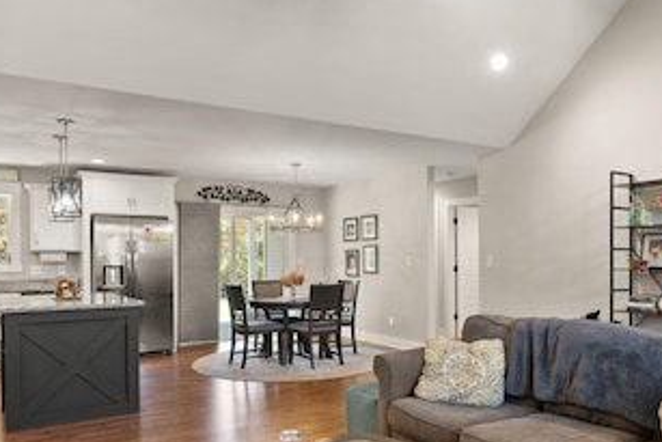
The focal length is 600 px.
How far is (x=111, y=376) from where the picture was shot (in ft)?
15.8

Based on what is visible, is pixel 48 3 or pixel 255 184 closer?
pixel 48 3

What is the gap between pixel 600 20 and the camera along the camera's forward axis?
17.1 ft

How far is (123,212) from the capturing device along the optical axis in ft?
25.7

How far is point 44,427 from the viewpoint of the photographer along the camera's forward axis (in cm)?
447

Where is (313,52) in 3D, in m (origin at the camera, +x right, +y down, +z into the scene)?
(-0.10, -1.20, 4.43)

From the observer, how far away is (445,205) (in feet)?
26.7

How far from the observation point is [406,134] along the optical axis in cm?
552

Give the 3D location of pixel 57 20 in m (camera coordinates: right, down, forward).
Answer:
(-1.56, -1.14, 3.70)

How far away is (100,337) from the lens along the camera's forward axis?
478 cm

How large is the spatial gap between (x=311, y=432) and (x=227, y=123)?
2678 millimetres

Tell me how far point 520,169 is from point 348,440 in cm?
430

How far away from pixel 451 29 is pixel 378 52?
2.03 feet

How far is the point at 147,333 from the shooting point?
7.79 metres

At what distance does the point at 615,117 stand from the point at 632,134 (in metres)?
0.25

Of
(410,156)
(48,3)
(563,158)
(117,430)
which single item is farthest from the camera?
(410,156)

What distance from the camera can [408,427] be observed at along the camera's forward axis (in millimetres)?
3014

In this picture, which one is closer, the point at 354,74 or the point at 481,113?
the point at 354,74

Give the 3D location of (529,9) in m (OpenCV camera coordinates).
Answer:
(1.62, -1.69, 4.80)

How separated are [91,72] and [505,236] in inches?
163

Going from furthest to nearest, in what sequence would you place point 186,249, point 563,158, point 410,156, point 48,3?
point 186,249 > point 410,156 > point 563,158 > point 48,3

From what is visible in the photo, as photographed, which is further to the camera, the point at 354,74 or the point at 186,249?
the point at 186,249

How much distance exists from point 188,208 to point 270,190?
1.28 meters
